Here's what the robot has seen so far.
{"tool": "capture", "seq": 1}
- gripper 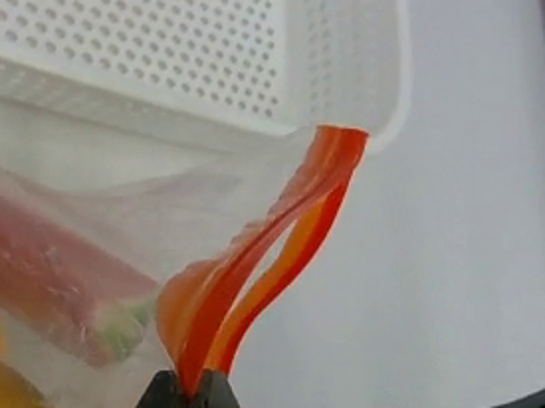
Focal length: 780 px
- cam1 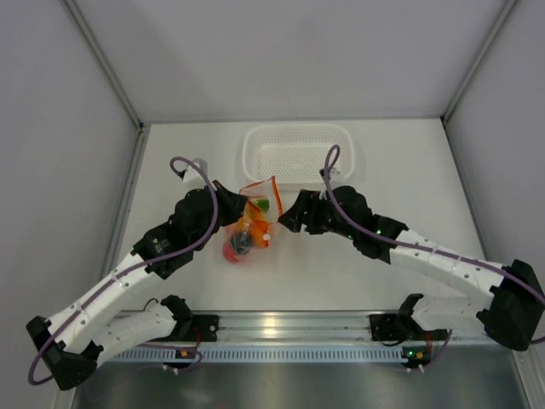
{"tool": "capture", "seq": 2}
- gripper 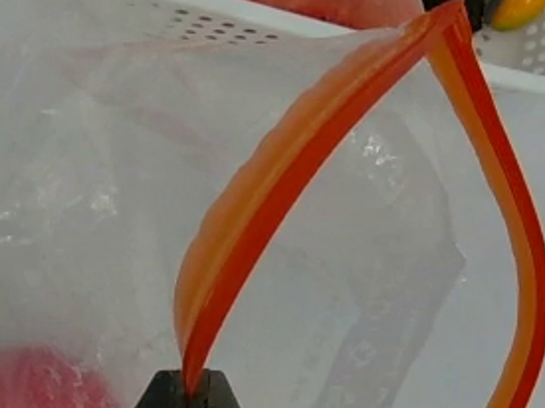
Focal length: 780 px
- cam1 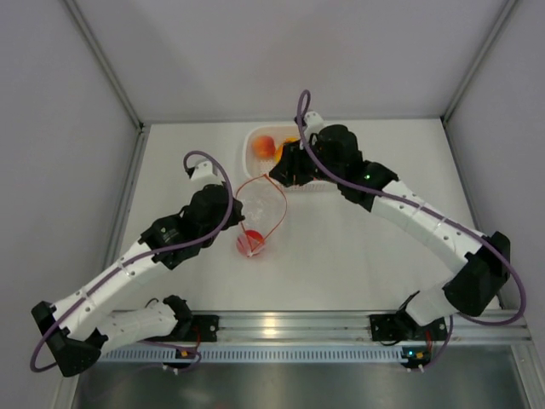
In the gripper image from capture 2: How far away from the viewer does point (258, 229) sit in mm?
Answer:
132
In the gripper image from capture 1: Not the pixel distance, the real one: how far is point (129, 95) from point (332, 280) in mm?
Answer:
239
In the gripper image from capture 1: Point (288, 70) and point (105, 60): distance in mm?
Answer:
154
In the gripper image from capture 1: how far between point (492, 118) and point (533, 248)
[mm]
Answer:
128
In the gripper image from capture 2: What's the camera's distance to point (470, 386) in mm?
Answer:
461
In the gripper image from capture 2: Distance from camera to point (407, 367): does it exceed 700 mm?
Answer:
nope
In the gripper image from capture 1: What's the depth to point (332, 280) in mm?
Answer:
555
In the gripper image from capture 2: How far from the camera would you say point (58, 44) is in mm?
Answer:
384
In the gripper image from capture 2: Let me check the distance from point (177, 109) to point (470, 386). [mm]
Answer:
235
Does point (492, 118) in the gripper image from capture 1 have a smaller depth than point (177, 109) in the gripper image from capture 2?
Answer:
nope
